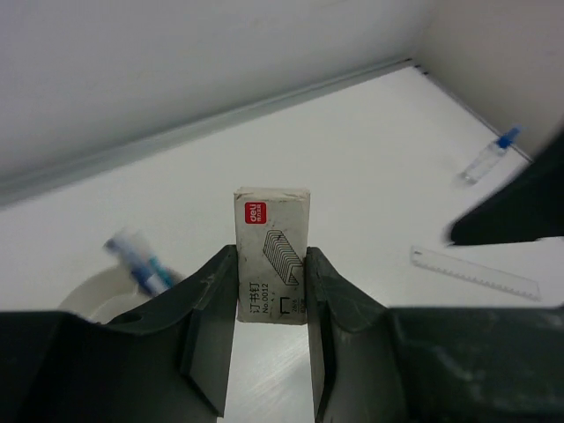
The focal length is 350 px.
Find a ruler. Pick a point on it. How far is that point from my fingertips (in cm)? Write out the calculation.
Where the fingertips would meet: pixel (270, 254), depth ≈ 14.9 cm
Ruler: pixel (471, 272), depth ≈ 52.5 cm
Ahead = object depth - fingertip depth = 52.5 - 14.9 = 37.6 cm
Right of the fingertips ≈ 29.3 cm
Down from the fingertips ≈ 7.1 cm
Distance = sqrt(ahead^2 + right^2 + down^2) = sqrt(37.6^2 + 29.3^2 + 7.1^2) = 48.2 cm
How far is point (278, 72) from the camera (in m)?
0.674
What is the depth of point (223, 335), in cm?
11.5
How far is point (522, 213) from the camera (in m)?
0.184
